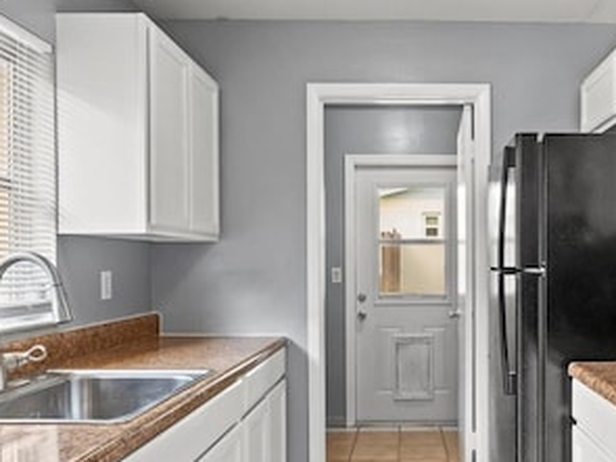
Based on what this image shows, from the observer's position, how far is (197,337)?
10.9 ft

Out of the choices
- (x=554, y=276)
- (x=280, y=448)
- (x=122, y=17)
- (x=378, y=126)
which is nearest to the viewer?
(x=554, y=276)

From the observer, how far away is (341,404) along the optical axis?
5.00m

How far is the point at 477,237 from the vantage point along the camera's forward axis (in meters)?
3.31

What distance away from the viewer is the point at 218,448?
2150 mm

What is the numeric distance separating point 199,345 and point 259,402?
392 mm

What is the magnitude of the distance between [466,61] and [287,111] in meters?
0.90

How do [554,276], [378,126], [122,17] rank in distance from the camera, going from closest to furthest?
[554,276] → [122,17] → [378,126]

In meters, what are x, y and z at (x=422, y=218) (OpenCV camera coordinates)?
(0.87, -0.09, 5.00)

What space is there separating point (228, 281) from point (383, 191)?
198cm

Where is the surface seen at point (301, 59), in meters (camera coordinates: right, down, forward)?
(-0.01, -0.81, 3.37)

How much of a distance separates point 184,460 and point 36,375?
2.16ft

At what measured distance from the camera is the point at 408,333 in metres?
5.00

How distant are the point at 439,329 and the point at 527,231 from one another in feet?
9.16

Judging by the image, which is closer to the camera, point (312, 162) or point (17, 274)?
point (17, 274)

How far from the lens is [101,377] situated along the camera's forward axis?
2.26 meters

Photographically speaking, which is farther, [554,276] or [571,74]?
[571,74]

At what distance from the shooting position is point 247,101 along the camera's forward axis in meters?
3.41

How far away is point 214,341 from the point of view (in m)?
3.13

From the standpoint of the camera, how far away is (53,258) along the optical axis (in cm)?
254

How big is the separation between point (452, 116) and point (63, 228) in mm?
3015

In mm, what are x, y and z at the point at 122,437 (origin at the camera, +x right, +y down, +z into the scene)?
(-364, 419, 1425)

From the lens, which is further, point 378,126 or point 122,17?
point 378,126
